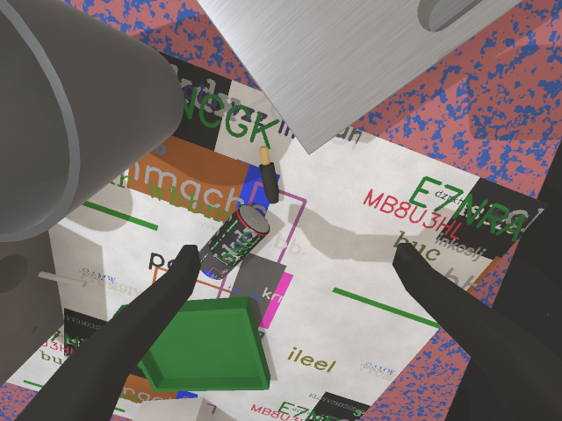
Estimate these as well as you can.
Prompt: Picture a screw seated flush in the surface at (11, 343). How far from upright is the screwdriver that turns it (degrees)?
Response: Approximately 90 deg.

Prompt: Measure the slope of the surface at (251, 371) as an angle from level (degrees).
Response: Approximately 0 deg.

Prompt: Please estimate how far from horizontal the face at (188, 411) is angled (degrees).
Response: Approximately 90 deg.

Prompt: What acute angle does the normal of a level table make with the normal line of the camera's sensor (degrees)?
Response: Approximately 25 deg.

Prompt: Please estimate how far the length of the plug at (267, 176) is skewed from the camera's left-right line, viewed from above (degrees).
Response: Approximately 80 deg.

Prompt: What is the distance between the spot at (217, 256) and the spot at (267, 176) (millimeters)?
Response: Approximately 61mm.

